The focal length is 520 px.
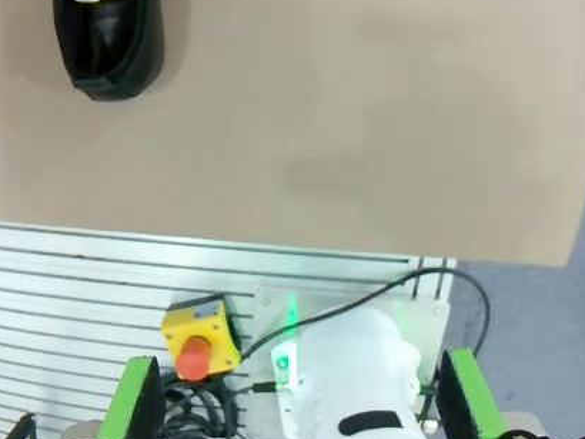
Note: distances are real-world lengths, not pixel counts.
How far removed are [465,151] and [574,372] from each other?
5.107ft

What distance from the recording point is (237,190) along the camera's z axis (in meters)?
0.434

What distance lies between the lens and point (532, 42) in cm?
39.3

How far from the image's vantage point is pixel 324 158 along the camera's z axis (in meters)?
0.427

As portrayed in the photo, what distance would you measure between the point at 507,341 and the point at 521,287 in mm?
195

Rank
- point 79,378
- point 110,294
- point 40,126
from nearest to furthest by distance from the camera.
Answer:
point 40,126, point 110,294, point 79,378

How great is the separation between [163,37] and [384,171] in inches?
8.26

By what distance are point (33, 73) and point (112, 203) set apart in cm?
13.4

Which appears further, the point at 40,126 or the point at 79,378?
the point at 79,378

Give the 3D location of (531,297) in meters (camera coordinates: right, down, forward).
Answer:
(0.737, 0.241, 1.475)

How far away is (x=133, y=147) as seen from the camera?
0.419 metres

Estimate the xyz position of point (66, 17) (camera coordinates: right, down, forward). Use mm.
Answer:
(-154, -137, 311)

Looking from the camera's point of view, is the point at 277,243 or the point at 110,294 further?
the point at 110,294

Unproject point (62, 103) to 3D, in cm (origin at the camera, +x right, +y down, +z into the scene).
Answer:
(-19.5, -9.8, 40.3)

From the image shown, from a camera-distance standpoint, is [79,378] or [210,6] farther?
[79,378]

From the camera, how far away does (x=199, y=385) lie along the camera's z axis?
0.637m

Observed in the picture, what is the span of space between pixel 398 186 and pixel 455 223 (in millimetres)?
65

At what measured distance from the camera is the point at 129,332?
63.3 cm

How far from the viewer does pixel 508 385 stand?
159.0cm

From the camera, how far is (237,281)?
2.010 ft

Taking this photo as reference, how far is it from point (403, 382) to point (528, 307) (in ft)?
3.740

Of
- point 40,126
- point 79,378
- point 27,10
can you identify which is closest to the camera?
point 27,10

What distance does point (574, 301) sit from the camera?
1.486m
